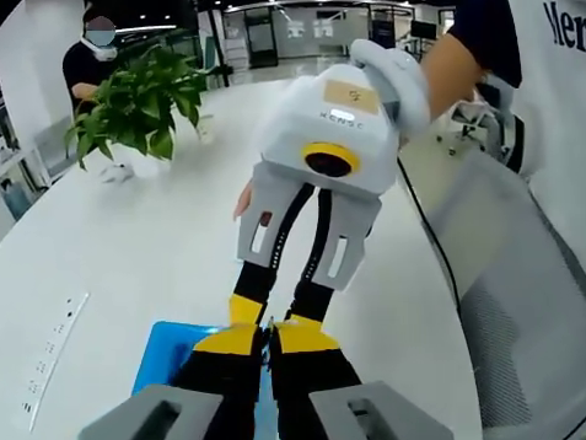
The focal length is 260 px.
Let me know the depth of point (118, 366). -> 24 centimeters from the camera.
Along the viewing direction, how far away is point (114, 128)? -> Looks like 46 centimeters.
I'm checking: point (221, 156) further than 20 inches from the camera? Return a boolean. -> true
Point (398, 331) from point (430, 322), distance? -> That's roughly 5 centimeters.
